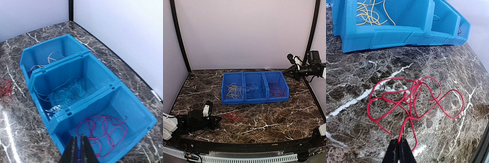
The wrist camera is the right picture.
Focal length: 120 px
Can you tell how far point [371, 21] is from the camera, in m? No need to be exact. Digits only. 0.22
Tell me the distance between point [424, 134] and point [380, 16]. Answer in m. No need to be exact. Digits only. 0.27
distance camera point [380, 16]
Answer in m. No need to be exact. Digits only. 0.25
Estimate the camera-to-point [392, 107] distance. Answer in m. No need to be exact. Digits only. 0.16
